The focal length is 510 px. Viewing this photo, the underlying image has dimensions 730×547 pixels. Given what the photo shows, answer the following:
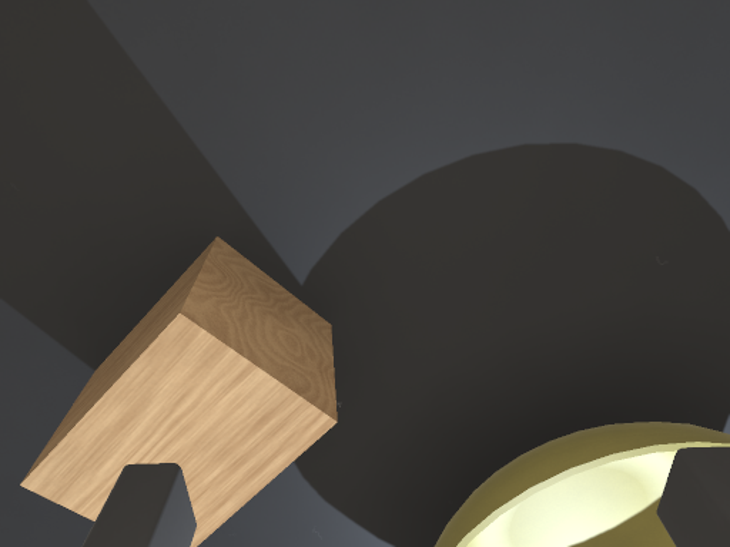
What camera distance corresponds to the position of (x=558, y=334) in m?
0.175

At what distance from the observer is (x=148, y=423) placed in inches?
4.64

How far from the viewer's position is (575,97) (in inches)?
5.59

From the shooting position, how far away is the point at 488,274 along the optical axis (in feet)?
0.534

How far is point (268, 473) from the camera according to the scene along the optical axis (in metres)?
0.128

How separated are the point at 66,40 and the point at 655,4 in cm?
15.1

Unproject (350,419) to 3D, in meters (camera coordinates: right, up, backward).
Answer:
(-0.005, -0.052, -0.182)

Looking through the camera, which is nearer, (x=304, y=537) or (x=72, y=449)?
(x=72, y=449)

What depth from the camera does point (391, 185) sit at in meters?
0.148

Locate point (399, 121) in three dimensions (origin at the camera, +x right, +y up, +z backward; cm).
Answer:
(1.0, 4.2, -14.0)

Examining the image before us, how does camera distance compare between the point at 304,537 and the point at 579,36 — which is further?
the point at 304,537

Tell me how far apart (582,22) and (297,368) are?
0.117m

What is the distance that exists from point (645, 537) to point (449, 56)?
214 millimetres

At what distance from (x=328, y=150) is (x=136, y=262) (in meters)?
0.066

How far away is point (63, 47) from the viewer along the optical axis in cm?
12.5

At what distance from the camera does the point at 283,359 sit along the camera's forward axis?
125 mm

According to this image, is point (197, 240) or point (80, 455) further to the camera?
point (197, 240)
